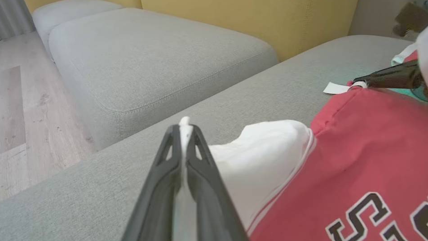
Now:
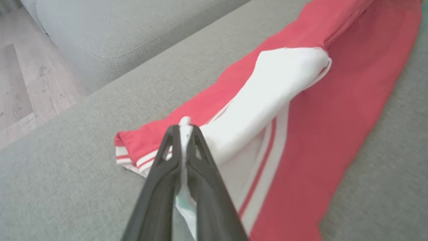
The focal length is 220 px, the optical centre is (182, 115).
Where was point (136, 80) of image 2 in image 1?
[144, 153]
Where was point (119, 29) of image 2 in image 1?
[130, 82]
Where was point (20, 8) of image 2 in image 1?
[33, 32]
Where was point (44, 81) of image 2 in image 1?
[43, 110]
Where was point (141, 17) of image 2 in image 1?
[153, 72]
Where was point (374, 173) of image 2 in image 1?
out of view
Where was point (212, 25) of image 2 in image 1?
[227, 96]
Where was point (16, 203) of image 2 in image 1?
out of view
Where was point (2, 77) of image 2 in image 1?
[1, 99]
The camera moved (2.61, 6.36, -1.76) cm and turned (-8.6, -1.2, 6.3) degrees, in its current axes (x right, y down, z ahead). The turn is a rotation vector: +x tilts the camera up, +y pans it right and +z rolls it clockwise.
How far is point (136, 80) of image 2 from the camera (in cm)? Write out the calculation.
Same point in image 1: (144, 153)
Lens distortion: small
With the camera's turn undone = (144, 153) rotated by (8.6, 1.2, -6.3) degrees = (152, 123)
Disparity in y = 123 - 80 = 43 px
Pixels from centre = 123 - 115 = 8 px
Depth = (focal length * move down - pixels from centre * move ahead) / disparity = (220 * 6.36 - 8 * (-1.76)) / 43 = (1399.2 - (-14.08)) / 43 = 1413.28 / 43 = 32.9 cm
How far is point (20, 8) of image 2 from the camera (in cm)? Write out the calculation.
Same point in image 1: (33, 32)
Lens distortion: too large to triangulate
Depth by eye ≈ 265.1 cm
